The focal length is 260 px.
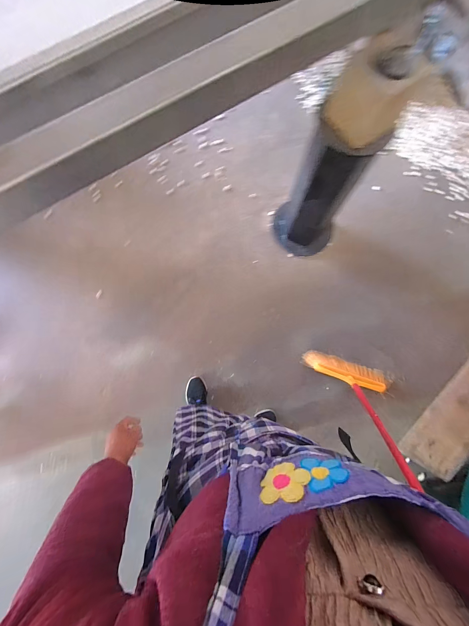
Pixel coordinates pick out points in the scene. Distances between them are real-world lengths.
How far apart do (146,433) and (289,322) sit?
811 mm

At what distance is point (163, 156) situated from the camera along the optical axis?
1.34m

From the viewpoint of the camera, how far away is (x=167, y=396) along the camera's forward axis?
1158 mm

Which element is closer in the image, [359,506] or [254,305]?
[359,506]

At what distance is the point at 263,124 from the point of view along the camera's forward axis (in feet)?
4.22

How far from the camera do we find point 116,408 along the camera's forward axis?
113.4cm

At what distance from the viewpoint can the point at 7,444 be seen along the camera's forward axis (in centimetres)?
106.5

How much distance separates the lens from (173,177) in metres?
1.33

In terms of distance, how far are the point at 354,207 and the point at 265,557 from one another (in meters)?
1.59

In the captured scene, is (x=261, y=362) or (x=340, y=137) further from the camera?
(x=261, y=362)

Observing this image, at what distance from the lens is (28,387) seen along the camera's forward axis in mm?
1125

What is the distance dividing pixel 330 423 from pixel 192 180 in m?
1.35

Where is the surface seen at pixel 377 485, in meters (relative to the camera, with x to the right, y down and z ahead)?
(0.105, 0.127, 0.187)

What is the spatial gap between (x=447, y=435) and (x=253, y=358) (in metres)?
0.80

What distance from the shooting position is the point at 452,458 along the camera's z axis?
91.0 cm

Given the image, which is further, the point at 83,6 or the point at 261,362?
the point at 261,362

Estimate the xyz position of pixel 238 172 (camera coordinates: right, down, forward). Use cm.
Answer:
(2.0, -73.0, 132.3)

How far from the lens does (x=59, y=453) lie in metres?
1.07

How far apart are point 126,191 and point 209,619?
1519 millimetres

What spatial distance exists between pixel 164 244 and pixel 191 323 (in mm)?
432

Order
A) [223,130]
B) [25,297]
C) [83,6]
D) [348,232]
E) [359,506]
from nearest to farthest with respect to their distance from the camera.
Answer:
[359,506] < [83,6] < [25,297] < [223,130] < [348,232]

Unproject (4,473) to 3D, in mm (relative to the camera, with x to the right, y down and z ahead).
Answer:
(-929, 647, 1032)

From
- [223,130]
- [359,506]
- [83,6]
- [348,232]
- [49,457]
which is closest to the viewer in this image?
[359,506]
